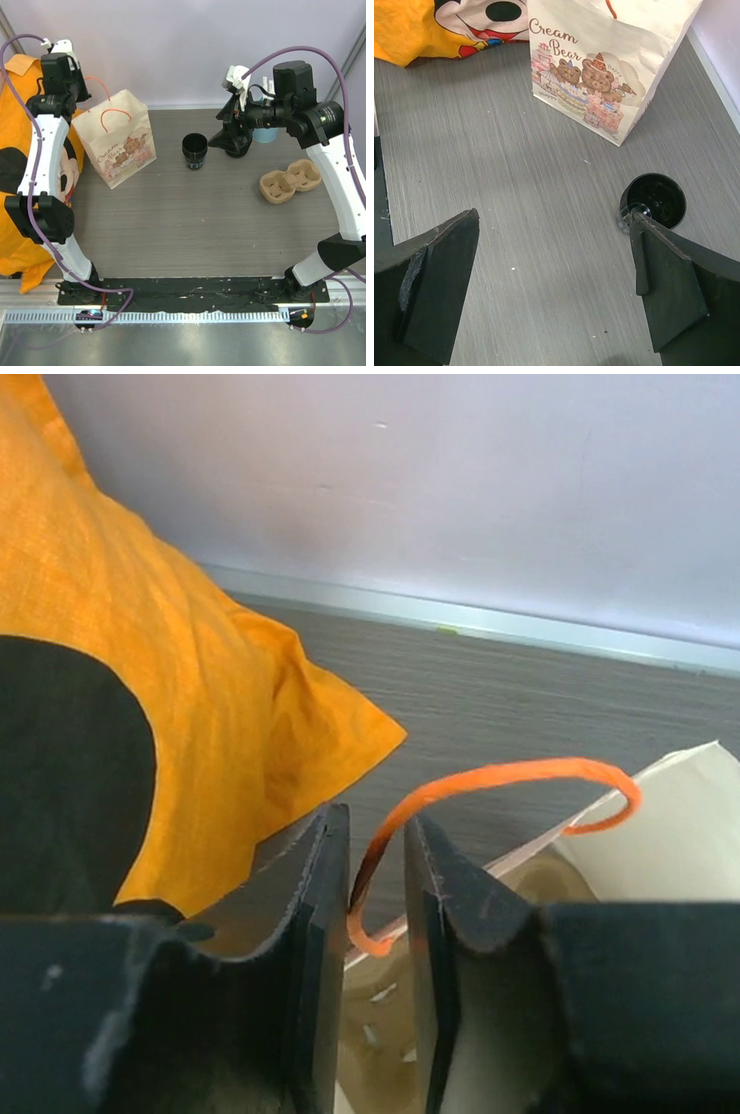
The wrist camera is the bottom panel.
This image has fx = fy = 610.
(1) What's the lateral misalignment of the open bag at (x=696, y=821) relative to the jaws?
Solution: Should be 12.5 cm right.
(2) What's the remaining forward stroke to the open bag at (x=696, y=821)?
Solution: About 4.6 cm along the axis.
